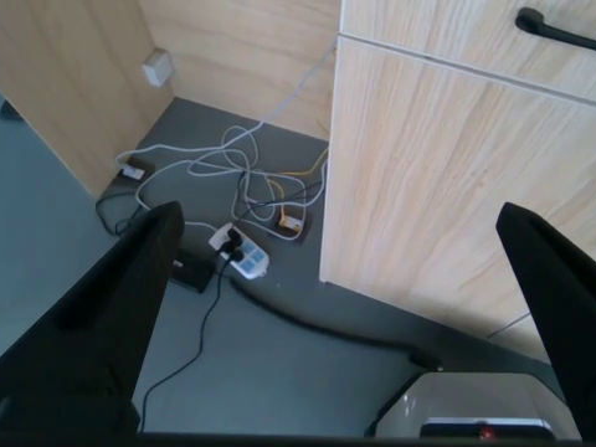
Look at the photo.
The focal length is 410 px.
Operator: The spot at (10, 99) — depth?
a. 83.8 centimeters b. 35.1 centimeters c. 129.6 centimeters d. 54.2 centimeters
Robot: a
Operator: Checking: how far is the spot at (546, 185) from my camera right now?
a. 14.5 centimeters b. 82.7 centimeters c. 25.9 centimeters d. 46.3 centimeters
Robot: d
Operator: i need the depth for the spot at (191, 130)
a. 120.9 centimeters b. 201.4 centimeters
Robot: a
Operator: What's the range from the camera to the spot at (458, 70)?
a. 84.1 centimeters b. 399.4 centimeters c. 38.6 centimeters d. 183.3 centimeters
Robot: c
